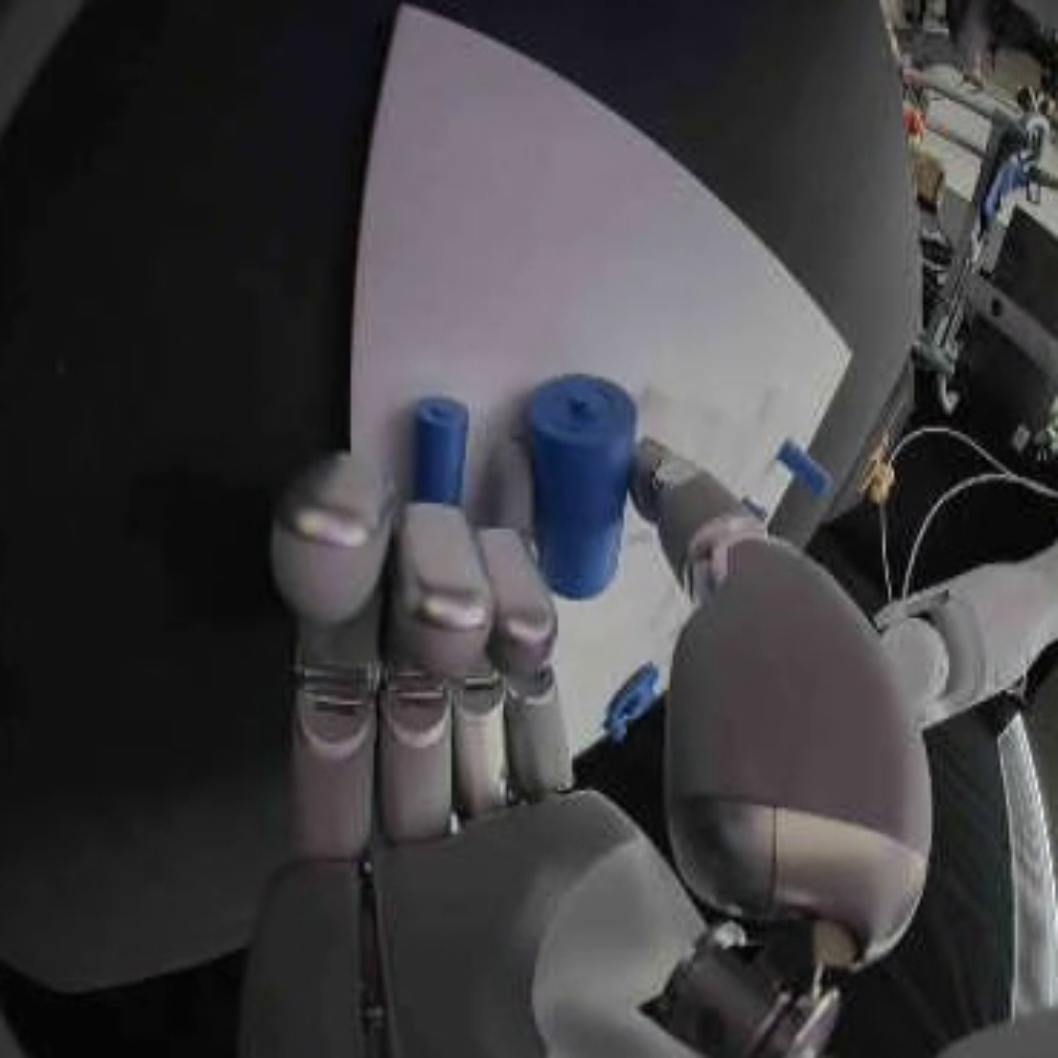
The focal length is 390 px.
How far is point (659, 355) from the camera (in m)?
0.139
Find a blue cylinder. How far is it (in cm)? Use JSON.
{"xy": [582, 429], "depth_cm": 10.7}
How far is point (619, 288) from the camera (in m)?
0.112
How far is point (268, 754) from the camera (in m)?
0.128
